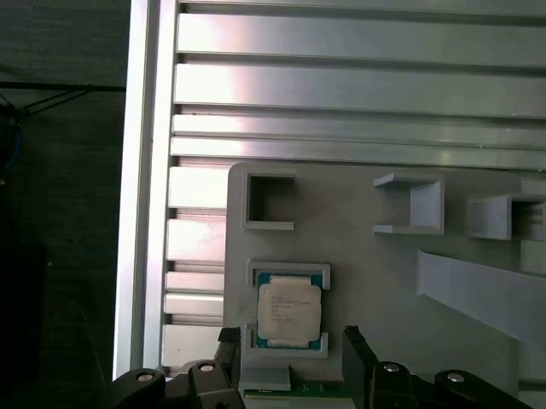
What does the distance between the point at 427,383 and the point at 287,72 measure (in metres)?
0.223

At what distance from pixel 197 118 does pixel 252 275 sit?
12.6 cm

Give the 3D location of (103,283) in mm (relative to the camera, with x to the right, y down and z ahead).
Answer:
(-544, 244, 1092)

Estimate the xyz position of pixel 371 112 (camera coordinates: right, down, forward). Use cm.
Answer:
(7.6, -7.3, 25.8)

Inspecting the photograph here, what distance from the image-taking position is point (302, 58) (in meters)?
0.260

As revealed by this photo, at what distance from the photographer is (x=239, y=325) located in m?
0.246

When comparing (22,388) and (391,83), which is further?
(22,388)

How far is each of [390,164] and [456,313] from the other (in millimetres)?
120

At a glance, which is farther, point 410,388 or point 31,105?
point 31,105

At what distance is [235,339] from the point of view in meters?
0.135

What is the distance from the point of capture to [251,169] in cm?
21.2

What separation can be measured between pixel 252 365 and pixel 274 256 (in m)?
0.080

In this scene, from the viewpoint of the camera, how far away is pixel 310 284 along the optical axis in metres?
0.234

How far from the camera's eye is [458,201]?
0.249 metres

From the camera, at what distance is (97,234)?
3.611ft

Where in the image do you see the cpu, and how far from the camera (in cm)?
[291,311], 23.2 cm

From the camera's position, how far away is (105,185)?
1110 millimetres
